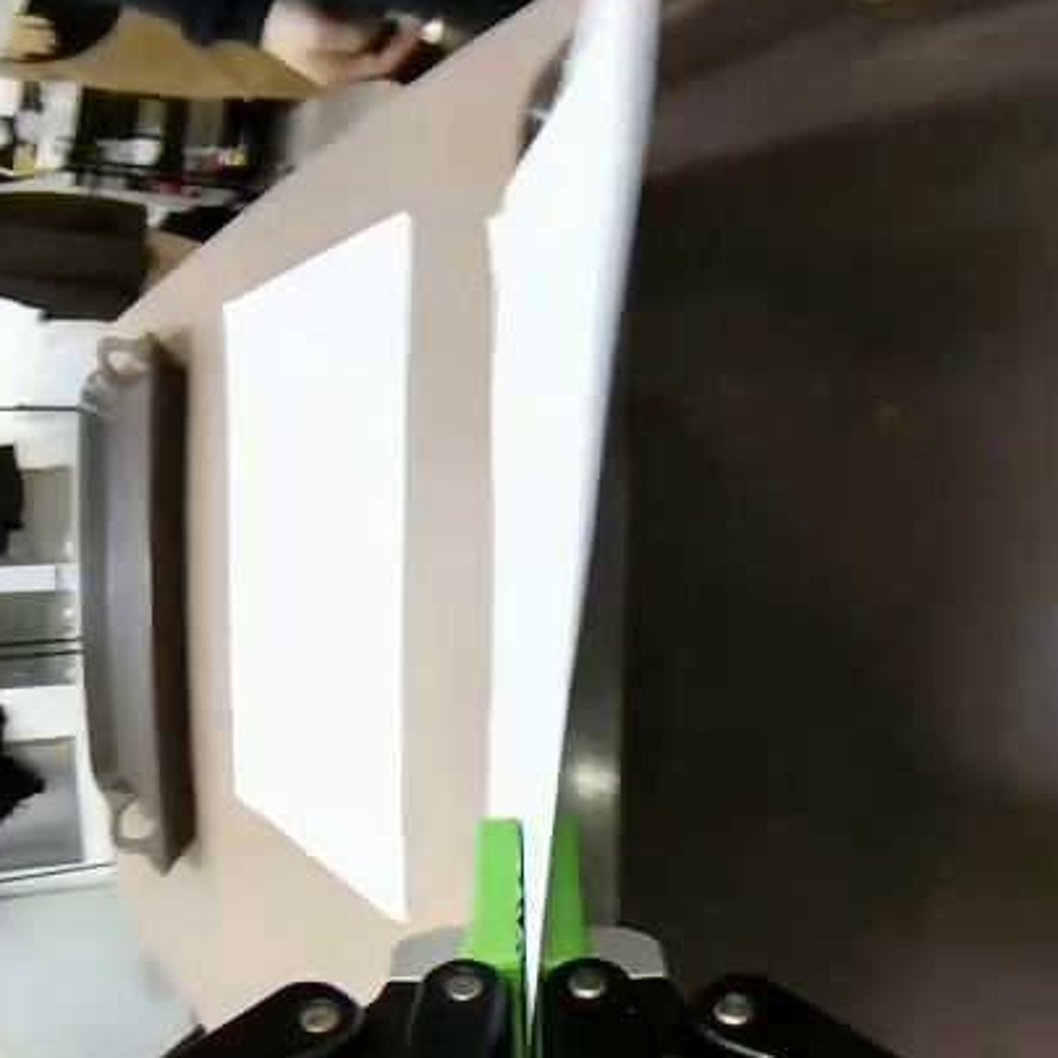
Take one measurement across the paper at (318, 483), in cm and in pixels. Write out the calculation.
Physical span: about 30.0 cm
Opposite edges: (318, 257), (318, 860)
Apparent span = 860 - 257 = 603 px
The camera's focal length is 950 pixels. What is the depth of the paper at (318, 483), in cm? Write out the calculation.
Depth = focal length * physical span / apparent span = 950 * 30.0 / 603 = 47.3 cm
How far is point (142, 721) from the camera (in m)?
0.751
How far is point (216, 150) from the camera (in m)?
2.739
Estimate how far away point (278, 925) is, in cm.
51.9
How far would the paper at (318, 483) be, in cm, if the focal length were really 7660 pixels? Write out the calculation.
Depth = focal length * physical span / apparent span = 7660 * 30.0 / 603 = 381.1 cm
